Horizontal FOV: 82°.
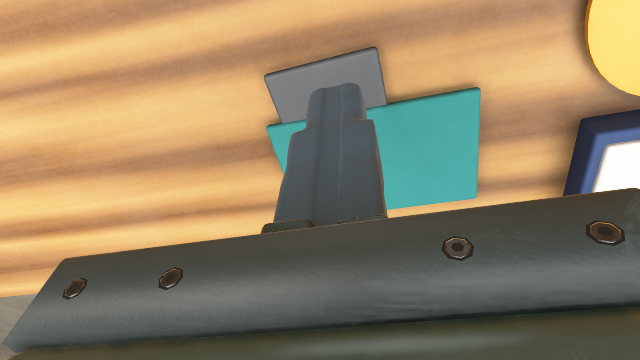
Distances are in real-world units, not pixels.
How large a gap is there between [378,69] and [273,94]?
0.190ft

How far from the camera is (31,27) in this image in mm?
193

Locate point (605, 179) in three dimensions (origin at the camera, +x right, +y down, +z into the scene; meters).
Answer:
(0.161, 0.000, 0.209)

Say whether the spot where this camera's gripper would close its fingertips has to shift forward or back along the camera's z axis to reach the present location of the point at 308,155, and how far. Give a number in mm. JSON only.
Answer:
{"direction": "back", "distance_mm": 40}

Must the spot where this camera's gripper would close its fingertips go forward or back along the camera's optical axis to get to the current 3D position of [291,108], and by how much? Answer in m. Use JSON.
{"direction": "forward", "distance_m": 0.060}

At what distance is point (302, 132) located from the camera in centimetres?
12.1

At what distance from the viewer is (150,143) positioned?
23.7cm

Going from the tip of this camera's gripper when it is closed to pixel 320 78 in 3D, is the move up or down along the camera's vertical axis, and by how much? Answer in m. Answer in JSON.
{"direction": "up", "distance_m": 0.025}

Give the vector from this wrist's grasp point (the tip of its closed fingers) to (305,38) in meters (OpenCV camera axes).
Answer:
(-0.015, -0.043, 0.039)

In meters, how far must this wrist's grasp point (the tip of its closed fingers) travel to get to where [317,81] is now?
0.055

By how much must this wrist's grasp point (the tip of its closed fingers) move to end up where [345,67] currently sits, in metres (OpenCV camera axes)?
(0.005, -0.029, 0.043)

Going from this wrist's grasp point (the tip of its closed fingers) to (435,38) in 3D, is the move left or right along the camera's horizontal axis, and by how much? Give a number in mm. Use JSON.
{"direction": "right", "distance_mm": 50}

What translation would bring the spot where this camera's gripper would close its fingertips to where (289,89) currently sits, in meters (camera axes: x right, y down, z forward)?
(-0.024, -0.020, 0.052)

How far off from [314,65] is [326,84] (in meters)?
0.012

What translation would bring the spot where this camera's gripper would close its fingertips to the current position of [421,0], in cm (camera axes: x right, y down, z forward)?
(4.0, -5.5, 2.5)

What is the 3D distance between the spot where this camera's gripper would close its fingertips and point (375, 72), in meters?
0.055

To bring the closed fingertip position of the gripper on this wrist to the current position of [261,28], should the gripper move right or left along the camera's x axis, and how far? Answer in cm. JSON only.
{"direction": "left", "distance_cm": 3.7}

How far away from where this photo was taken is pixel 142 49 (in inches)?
7.77

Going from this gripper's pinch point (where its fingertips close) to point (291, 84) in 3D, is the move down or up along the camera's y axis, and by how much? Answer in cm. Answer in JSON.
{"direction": "up", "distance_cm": 2.2}

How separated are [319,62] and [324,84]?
0.012m
